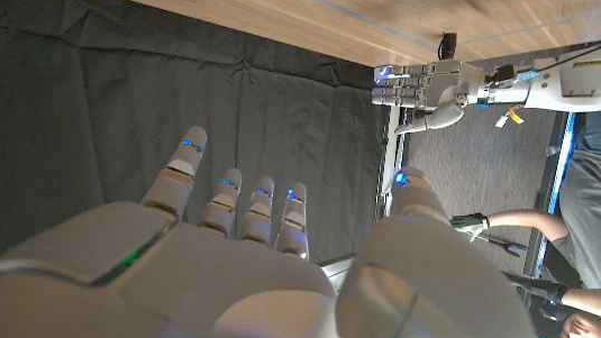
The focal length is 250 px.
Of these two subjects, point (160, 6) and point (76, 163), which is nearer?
point (160, 6)

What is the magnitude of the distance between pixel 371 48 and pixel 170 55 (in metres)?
0.587

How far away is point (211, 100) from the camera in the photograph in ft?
2.524

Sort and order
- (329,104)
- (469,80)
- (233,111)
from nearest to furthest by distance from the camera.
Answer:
(469,80) < (233,111) < (329,104)

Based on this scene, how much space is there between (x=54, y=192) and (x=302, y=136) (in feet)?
2.467

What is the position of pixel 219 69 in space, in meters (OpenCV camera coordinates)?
(-0.243, -0.275, 0.757)

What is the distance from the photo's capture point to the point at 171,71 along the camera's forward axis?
68.8 cm

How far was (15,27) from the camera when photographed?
0.517 m

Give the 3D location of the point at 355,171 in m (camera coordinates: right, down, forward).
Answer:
(0.264, 0.012, 1.196)

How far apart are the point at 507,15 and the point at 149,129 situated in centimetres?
90.5

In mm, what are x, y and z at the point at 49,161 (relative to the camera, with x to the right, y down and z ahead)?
(-611, -17, 605)

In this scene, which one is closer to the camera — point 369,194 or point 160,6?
point 160,6

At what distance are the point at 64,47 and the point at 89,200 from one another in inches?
13.65

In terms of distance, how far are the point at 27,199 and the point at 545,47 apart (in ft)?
4.677

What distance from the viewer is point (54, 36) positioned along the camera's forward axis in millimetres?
550

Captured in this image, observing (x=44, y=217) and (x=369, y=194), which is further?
(x=369, y=194)

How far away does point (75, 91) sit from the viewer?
59.4 cm

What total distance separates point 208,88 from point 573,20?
90.0 centimetres

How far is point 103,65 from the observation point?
1.998 feet

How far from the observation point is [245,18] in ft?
1.989

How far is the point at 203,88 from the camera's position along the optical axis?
74.6 cm

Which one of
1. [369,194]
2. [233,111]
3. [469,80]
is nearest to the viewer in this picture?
[469,80]

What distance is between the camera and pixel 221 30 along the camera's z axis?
72.9 centimetres
